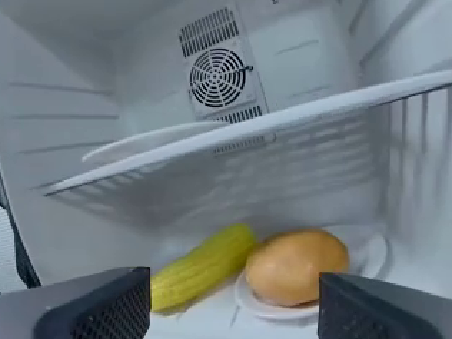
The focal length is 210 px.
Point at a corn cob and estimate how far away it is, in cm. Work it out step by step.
Position in the image: (219, 256)
Opposite edges: (190, 252), (213, 287)
Size in pixels = √((213 - 190)² + (287 - 252)²) = 42 px
Physical size ≈ 4.8 cm
Distance from the camera = focal length · physical size / size in pixels = 210 · 4.8 / 42 = 24.0 cm
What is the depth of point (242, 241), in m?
0.262
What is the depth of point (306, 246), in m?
0.163
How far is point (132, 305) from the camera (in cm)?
6.9
